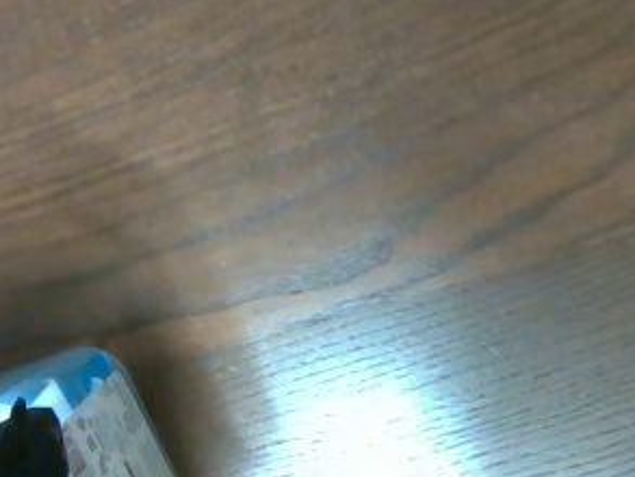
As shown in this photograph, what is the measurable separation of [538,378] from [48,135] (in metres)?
0.218

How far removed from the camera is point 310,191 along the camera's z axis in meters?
0.278

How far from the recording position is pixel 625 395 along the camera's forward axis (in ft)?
0.894

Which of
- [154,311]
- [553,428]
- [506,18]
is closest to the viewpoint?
[506,18]

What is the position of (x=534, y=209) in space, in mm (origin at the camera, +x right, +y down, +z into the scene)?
(83, -11, 262)

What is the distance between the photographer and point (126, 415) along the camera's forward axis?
291 millimetres

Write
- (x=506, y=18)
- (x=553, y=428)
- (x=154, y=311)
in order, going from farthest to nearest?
(x=154, y=311) → (x=553, y=428) → (x=506, y=18)

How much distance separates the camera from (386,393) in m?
0.291

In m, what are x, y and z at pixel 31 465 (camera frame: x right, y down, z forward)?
(-0.035, 0.028, 0.094)

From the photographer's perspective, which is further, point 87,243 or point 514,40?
point 87,243

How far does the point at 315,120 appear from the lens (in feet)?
0.888

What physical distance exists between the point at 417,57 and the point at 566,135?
0.063 metres

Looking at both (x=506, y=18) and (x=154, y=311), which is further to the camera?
(x=154, y=311)

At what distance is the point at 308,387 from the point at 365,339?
3.2cm

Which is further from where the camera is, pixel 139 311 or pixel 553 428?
pixel 139 311

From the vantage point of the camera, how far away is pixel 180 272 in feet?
0.970

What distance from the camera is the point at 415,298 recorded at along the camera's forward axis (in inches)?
11.01

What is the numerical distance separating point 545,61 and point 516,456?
6.32 inches

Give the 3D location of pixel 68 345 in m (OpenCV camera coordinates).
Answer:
(-0.103, 0.045, 0.313)

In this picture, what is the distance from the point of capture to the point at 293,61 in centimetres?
26.7

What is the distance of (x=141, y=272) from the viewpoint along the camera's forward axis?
299 millimetres

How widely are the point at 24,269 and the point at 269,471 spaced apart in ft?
0.435

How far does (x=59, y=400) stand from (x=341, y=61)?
15.3 centimetres
